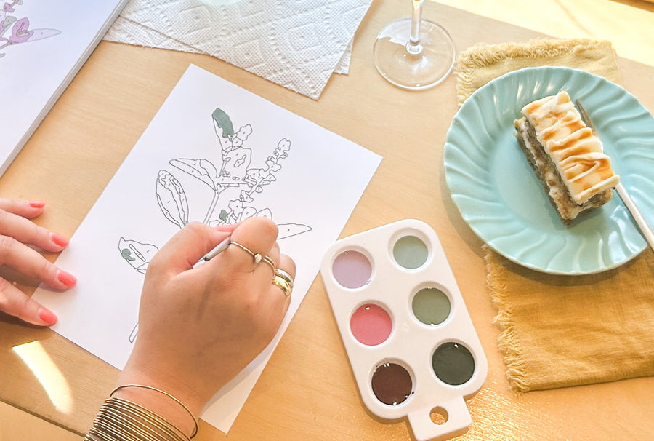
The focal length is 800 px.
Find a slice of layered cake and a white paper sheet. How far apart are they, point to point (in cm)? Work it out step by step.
Slice of layered cake: at (564, 155), depth ≈ 69.7 cm
White paper sheet: at (144, 223), depth ≈ 74.8 cm
Offset in the image plane ≈ 38.3 cm
Depth offset = 74.8 - 69.7 = 5.1 cm
Straight-line distance = √(offset in the image plane² + depth offset²) = √(38.3² + 5.1²) = 38.6 cm
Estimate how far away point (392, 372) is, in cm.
69.0
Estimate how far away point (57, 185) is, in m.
0.77
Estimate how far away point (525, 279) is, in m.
0.71
